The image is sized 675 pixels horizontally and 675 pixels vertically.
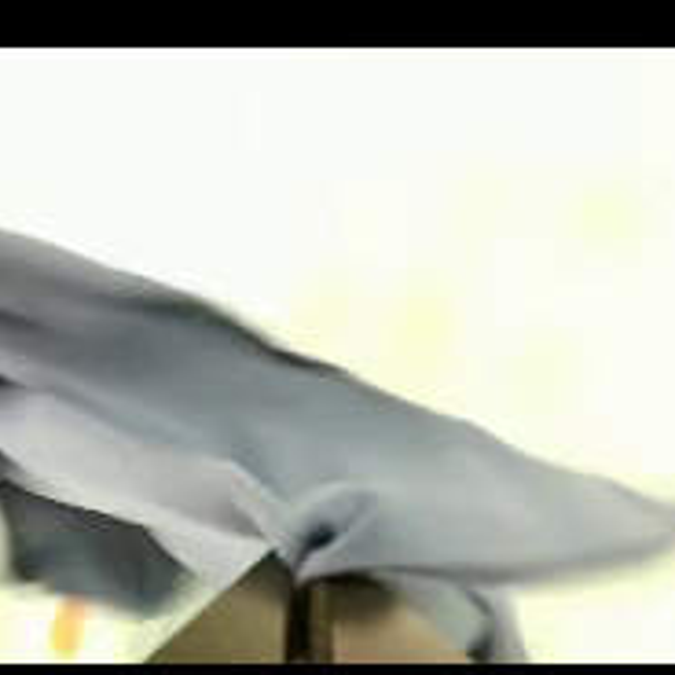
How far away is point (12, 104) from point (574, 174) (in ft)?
1.751

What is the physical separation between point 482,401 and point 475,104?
179mm

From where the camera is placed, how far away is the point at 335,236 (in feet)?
1.816

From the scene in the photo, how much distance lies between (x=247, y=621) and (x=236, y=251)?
0.472 meters

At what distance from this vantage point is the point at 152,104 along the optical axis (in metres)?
0.672

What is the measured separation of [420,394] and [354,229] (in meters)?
0.120

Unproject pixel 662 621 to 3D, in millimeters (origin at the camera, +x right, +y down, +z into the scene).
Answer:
(156, 137, 406)

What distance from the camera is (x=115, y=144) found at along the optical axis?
2.252ft

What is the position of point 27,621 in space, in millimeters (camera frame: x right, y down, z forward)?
(-229, 210, 598)

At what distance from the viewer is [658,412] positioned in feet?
1.408

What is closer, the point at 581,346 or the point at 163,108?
the point at 581,346

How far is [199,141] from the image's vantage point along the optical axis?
63.7 centimetres

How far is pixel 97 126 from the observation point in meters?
0.705

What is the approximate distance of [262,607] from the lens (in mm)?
148

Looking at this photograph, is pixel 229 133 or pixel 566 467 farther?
pixel 229 133

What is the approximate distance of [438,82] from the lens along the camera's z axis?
53.6 cm

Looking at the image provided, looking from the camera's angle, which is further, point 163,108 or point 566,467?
point 163,108

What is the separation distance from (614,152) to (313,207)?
19.3cm

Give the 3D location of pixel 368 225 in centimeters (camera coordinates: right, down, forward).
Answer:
(1.9, -7.1, 54.1)

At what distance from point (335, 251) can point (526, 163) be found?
0.131 meters

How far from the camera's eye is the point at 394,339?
51.6cm
